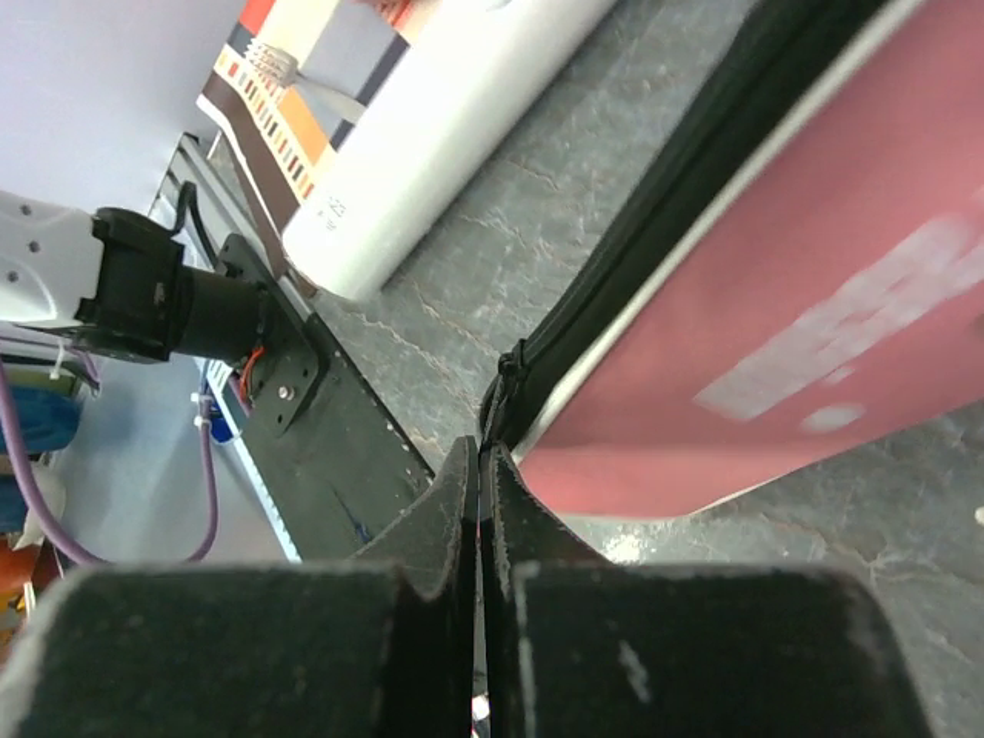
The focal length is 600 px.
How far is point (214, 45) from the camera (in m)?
0.58
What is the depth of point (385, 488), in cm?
35.1
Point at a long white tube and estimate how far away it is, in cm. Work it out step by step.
Location: (483, 57)
Endpoints: (389, 80), (485, 159)
Size in pixels = sqrt((485 - 389)^2 + (159 - 80)^2) = 124 px
Real size: about 6.2 cm
Distance from the camera = focal length * real size / size in pixels = 600 * 6.2 / 124 = 30.0 cm
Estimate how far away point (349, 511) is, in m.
0.37
